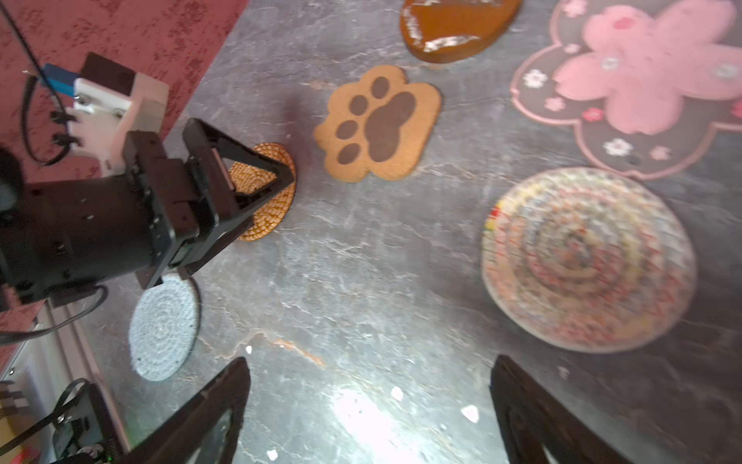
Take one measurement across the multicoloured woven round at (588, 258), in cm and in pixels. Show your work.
True span ≈ 10.6 cm
Edge pixels: (588, 167), (588, 352)
Span in the image = 352 − 167 = 185 px
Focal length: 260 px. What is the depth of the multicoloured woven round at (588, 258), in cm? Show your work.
Depth = focal length × true span / span in the image = 260 × 10.6 / 185 = 14.9 cm
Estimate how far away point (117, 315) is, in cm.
33.2
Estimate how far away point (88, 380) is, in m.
0.32
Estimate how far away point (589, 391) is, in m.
0.15
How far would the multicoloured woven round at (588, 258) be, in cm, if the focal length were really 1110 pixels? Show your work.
Depth = focal length × true span / span in the image = 1110 × 10.6 / 185 = 63.6 cm
